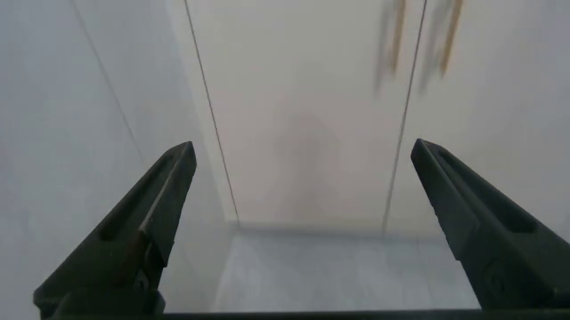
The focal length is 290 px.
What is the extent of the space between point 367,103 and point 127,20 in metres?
0.429

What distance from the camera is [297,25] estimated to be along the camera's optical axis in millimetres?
504

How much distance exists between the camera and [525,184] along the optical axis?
66.6cm

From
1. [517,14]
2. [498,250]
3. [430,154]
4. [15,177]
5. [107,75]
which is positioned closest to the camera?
[498,250]

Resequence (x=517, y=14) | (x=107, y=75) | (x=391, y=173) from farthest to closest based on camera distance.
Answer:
(x=391, y=173) → (x=517, y=14) → (x=107, y=75)

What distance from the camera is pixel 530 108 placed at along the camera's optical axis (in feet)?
1.815

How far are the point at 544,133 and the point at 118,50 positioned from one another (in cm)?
77.8

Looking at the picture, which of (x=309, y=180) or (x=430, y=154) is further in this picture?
(x=309, y=180)

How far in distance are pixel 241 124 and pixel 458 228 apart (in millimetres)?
566

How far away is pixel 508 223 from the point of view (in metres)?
0.100

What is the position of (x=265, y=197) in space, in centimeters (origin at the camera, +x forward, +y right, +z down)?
(77.2, -4.6, 8.9)

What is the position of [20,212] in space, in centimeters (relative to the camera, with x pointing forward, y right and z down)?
(28.5, -26.0, 4.8)

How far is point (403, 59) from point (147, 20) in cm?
42.8

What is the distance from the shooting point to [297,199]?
30.06 inches

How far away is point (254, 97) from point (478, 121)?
0.456m

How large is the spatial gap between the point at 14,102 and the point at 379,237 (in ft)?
2.890

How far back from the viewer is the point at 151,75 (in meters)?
0.451

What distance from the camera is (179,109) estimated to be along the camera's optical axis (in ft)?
1.778

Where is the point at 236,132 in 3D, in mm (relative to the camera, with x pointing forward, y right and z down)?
(657, -106, -70)

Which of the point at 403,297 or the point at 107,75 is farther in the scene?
the point at 403,297

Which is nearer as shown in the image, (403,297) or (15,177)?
(15,177)

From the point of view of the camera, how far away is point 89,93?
34.8cm

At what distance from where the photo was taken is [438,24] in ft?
1.569
